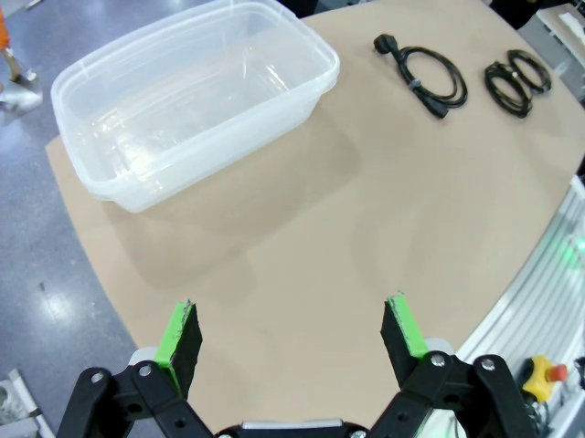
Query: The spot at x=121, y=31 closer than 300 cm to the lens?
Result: yes
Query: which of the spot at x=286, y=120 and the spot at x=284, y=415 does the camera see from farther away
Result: the spot at x=286, y=120
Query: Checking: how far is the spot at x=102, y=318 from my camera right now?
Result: about 113.6 cm
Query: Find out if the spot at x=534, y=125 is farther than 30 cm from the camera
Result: yes
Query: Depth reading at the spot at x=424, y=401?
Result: about 7.7 cm
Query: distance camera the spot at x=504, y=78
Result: about 60.2 cm
